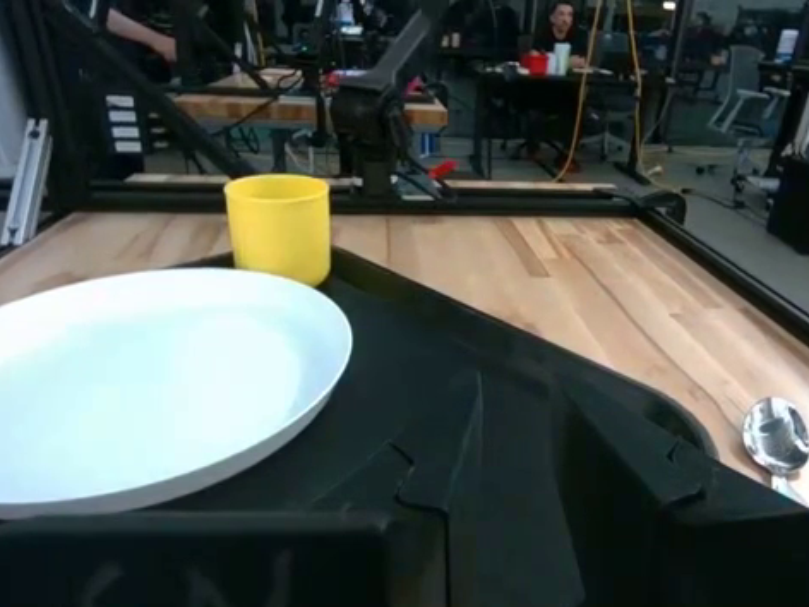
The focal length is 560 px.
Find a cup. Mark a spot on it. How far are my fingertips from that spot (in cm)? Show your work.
Where the fingertips would meet: pixel (528, 402), depth ≈ 10.9 cm
Cup: pixel (278, 223), depth ≈ 46.6 cm
Ahead = object depth - fingertip depth = 46.6 - 10.9 = 35.7 cm
Right of the fingertips ≈ -17.4 cm
Down from the fingertips ≈ -8.8 cm
Straight-line distance = √(ahead² + right² + down²) = √(35.7² + (-17.4)² + (-8.8)²) = 40.7 cm
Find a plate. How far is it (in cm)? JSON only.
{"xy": [117, 386], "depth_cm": 36.2}
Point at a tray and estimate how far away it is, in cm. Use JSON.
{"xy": [494, 371], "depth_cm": 41.4}
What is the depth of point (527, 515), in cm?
29.5
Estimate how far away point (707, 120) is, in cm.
461.9
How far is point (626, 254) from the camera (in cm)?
64.8
